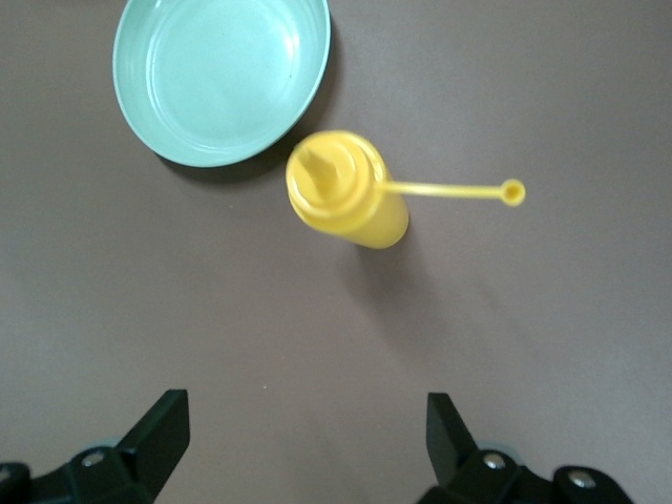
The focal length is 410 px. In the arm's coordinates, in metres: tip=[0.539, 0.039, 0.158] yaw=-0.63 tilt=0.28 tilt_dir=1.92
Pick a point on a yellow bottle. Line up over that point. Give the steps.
Yellow bottle: at (337, 172)
Spot straight below the gripper: (369, 336)
Offset right in the picture ≈ 0.010 m, ignoring height (the point only appears left of the landing spot because of the viewpoint)
Offset up in the picture ≈ 0.095 m
Picture right, in the arm's axes = (cos(yaw), sin(yaw)) = (cos(-0.63), sin(-0.63)) = (0.808, -0.589)
Picture up, in the arm's axes = (-sin(yaw), cos(yaw)) = (0.589, 0.808)
Move = offset right × picture right + offset up × picture up = 0.010 × (0.808, -0.589) + 0.095 × (0.589, 0.808) = (0.064, 0.071) m
New position = tip + move = (0.539, 0.039) + (0.064, 0.071) = (0.603, 0.110) m
Distance to move = √(0.064² + 0.071²) = 0.096 m
Lined up to begin with (within 0.02 m)? 0.096 ≥ 0.02, so no
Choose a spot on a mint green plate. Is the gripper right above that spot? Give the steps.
Mint green plate: at (217, 76)
Spot straight below the gripper: (369, 336)
Offset right in the picture ≈ -0.130 m
Offset up in the picture ≈ 0.224 m
Picture right, in the arm's axes = (cos(yaw), sin(yaw)) = (cos(-0.63), sin(-0.63)) = (0.808, -0.589)
Picture up, in the arm's axes = (-sin(yaw), cos(yaw)) = (0.589, 0.808)
Move = offset right × picture right + offset up × picture up = -0.130 × (0.808, -0.589) + 0.224 × (0.589, 0.808) = (0.027, 0.258) m
New position = tip + move = (0.539, 0.039) + (0.027, 0.258) = (0.566, 0.297) m
Distance to move = √(0.027² + 0.258²) = 0.259 m
Lined up (within 0.02 m)? 0.259 ≥ 0.02, so no
